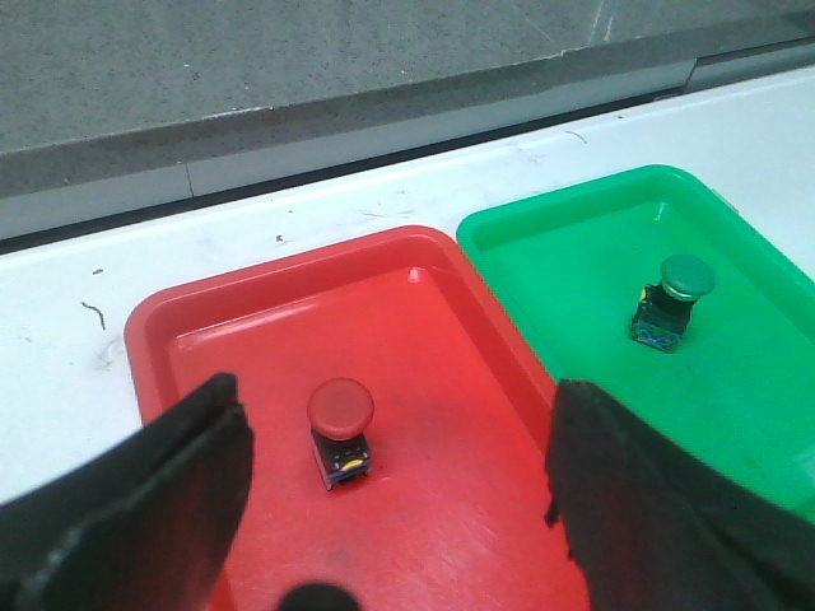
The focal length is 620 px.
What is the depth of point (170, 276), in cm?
51.1
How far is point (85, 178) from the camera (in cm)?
49.4
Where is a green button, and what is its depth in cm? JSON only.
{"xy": [689, 279], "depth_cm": 47.7}
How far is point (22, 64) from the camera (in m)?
0.527
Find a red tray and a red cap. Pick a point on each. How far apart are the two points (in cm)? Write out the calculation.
Red tray: at (442, 528), depth ≈ 39.0 cm
Red cap: at (340, 404), depth ≈ 35.8 cm
Gap in the image plane ≈ 10.3 cm
Depth gap = 39.0 − 35.8 = 3.2 cm
Total distance = √(gap in the image plane² + depth gap²) = √(10.3² + 3.2²) = 10.8 cm
